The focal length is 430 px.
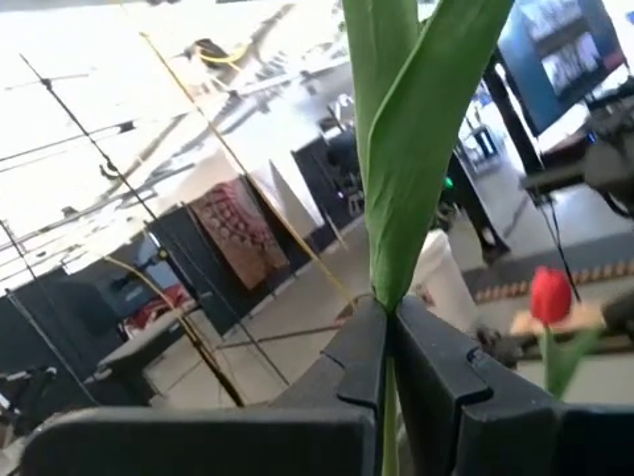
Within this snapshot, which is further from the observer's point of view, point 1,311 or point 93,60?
point 93,60

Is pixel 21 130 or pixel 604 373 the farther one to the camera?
pixel 21 130

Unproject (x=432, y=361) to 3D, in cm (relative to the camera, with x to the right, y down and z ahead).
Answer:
(1.9, 2.0, 6.7)

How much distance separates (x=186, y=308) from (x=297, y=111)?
2702mm

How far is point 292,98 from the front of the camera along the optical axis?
467.0 cm

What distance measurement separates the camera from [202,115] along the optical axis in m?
4.33

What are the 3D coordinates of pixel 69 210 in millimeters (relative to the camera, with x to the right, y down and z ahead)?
(-2051, -224, 3745)

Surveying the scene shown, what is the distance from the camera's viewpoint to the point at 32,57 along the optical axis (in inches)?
137.28

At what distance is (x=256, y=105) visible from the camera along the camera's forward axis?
14.853 ft

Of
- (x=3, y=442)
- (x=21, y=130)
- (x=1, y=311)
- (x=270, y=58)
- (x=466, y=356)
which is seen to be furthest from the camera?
(x=270, y=58)

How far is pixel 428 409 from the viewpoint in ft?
0.24

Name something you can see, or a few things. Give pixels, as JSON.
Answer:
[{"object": "red tulip", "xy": [551, 296]}]

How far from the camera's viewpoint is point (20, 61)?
137.06 inches

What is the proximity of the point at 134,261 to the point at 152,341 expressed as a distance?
0.80 meters

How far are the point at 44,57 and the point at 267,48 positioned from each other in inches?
76.48

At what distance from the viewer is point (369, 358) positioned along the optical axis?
6.8 centimetres

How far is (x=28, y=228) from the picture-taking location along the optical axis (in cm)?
356.4

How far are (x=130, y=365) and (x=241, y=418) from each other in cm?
290.8
